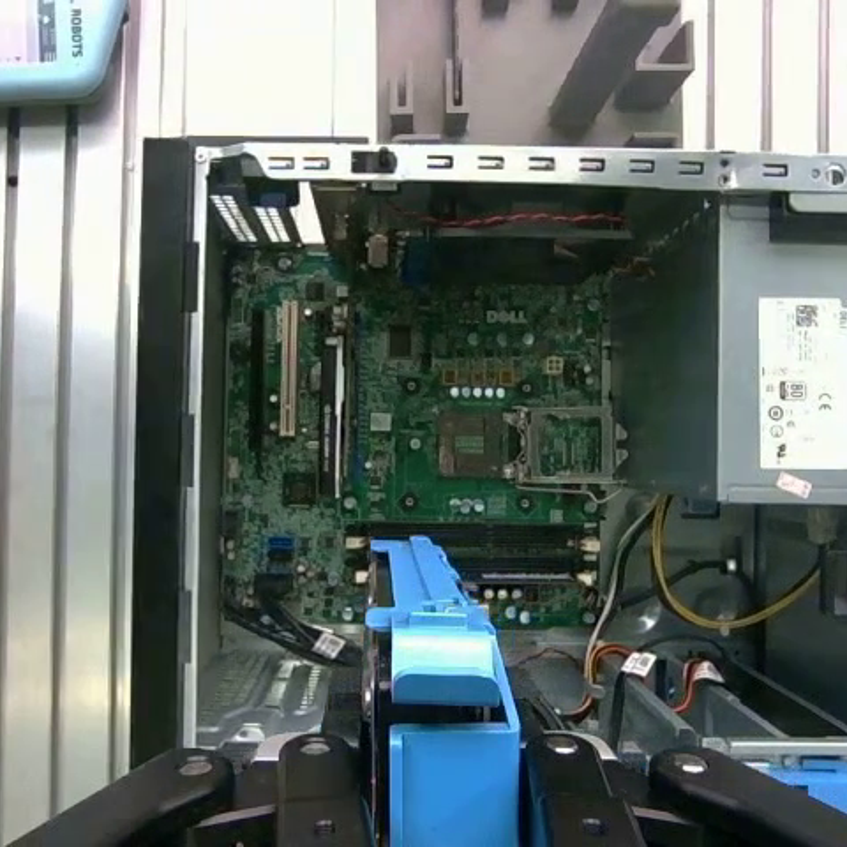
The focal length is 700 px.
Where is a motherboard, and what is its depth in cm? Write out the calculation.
Location: (403, 406)
Opposite edges: (228, 434), (613, 446)
Size in the image = √((613 - 228)² + (446 - 434)²) = 385 px
Real size ≈ 24.2 cm
Depth = focal length × real size / size in the image = 700 × 24.2 / 385 = 44.0 cm
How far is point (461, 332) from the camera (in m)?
0.456
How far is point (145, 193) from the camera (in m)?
0.299
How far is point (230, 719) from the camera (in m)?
0.334
